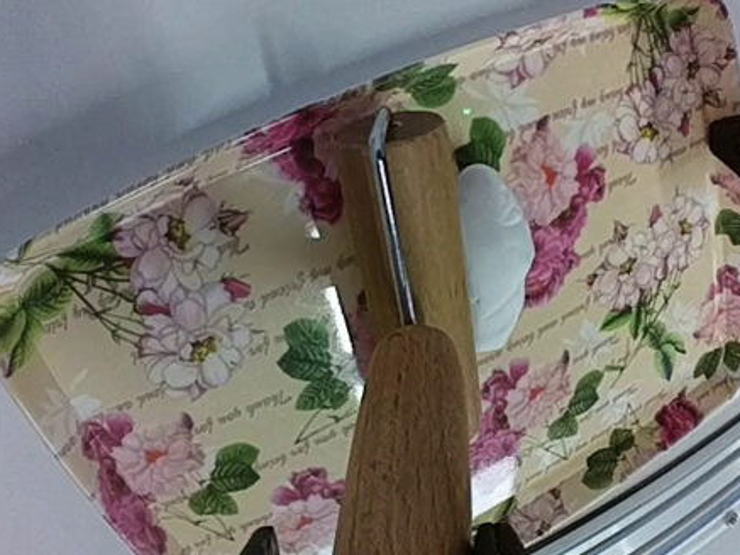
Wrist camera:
Camera distance of the point at (434, 251)? Report lengths in centimetres.
15.0
What's the range from the camera to the point at (392, 202)? Report lengths in centimetres.
14.3
Which is closest to the camera between the point at (36, 247) and the point at (498, 219)?
point at (36, 247)
So how far away from us is the point at (364, 506) in this picture? Report lengths in centimetres.
9.4
what depth is the point at (327, 60) at
Report lengths in centimetres.
16.7
How far apart, point to point, are the point at (70, 383) and the point at (434, 251)? Report lengths in centimetres.
12.5
Tell me if the point at (70, 383) is beyond 28 cm from the camera. Write 1 for yes and 0 for no.
0
